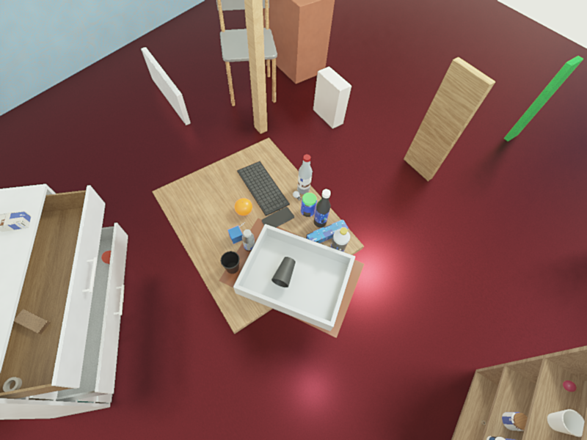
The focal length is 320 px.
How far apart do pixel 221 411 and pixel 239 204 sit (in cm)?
114.4

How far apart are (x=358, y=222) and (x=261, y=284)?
4.081ft

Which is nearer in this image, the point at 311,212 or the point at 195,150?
the point at 311,212

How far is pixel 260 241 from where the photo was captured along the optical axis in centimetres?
134.8

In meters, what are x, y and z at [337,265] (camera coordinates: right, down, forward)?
(0.189, 0.195, 1.369)

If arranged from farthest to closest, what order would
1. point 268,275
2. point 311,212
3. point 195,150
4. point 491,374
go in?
point 195,150
point 491,374
point 311,212
point 268,275

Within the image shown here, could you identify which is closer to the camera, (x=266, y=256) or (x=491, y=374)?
(x=266, y=256)

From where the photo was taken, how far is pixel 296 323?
1978 millimetres

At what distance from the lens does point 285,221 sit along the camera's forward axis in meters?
1.466

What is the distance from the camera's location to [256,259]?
1369mm

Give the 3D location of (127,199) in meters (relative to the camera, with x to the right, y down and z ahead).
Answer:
(-1.233, -0.150, 2.389)

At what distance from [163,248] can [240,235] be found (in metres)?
1.062

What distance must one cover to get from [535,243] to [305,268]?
1974 millimetres

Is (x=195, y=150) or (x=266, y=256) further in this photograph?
(x=195, y=150)

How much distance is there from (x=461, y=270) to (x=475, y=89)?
1163 millimetres

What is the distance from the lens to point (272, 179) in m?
1.579

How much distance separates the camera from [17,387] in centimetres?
115.3

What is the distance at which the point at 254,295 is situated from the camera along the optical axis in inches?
47.94

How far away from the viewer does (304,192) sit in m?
1.544

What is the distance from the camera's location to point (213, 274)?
52.35 inches

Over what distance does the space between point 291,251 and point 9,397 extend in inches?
44.00

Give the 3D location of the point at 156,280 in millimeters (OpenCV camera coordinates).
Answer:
(-885, 391, 2082)

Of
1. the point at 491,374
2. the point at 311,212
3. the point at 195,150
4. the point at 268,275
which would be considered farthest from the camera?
the point at 195,150
